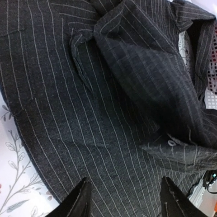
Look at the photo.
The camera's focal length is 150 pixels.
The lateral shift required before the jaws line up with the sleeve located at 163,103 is 41mm to the right.
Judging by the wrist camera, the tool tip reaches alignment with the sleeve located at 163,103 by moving up.
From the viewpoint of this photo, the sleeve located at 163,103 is 166mm away.
